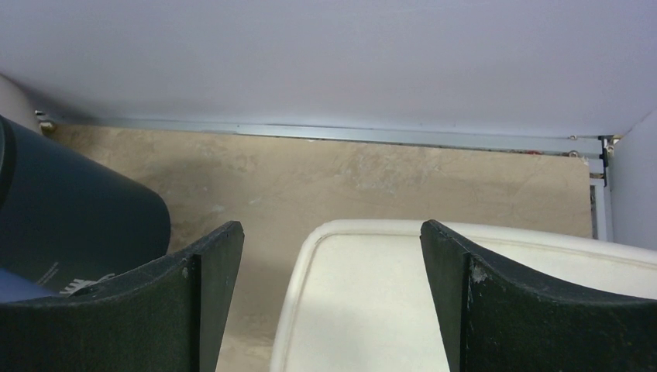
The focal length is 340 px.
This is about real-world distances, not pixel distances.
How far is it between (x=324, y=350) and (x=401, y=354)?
6.2 cm

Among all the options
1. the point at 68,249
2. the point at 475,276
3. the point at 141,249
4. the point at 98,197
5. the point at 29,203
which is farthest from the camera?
the point at 141,249

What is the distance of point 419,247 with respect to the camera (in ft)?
0.915

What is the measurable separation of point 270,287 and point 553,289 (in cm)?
46.4

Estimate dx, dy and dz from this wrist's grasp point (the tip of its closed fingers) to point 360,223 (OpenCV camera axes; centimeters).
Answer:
(2.5, 1.4, 15.0)

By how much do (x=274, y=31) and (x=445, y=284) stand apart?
355mm

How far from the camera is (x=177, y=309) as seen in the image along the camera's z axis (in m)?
0.088

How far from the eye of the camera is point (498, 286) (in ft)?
0.262

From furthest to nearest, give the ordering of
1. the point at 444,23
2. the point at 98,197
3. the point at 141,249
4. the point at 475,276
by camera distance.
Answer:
the point at 141,249, the point at 98,197, the point at 444,23, the point at 475,276

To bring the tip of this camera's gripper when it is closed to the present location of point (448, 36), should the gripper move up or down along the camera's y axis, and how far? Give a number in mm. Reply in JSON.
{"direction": "up", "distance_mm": 175}

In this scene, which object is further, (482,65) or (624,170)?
(624,170)

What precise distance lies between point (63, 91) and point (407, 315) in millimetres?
745

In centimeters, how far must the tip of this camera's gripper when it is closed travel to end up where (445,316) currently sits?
5.9

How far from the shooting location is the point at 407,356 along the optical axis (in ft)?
0.833

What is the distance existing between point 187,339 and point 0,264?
402 millimetres

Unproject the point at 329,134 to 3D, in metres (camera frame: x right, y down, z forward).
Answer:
(-0.009, -0.095, 0.569)

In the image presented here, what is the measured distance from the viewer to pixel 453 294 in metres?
0.110

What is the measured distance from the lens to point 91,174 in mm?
448

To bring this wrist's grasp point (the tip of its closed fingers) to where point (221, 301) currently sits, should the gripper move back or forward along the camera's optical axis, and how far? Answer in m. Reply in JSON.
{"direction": "back", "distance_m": 0.028}

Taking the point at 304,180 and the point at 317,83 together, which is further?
the point at 304,180

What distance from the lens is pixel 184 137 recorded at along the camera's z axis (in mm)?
638

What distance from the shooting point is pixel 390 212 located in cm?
49.3

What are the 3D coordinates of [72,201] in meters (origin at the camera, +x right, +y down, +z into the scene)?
(-0.320, 0.014, 0.403)

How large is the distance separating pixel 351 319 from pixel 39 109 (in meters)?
0.867

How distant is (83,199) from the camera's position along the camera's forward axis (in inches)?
16.42

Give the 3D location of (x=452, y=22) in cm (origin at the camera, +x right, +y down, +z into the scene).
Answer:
(11.6, -16.5, 32.7)
